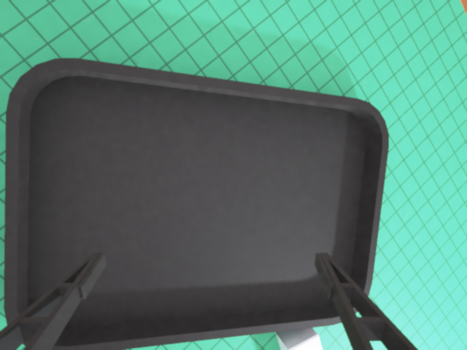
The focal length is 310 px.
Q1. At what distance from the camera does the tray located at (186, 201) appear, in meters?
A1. 0.258 m

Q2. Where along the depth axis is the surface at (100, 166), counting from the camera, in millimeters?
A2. 236 mm

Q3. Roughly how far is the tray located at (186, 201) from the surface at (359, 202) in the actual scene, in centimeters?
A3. 17.2 cm

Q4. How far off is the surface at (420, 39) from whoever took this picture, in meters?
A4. 0.313 m

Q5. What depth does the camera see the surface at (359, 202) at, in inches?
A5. 12.2 in

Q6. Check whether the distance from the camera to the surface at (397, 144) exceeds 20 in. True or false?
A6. false

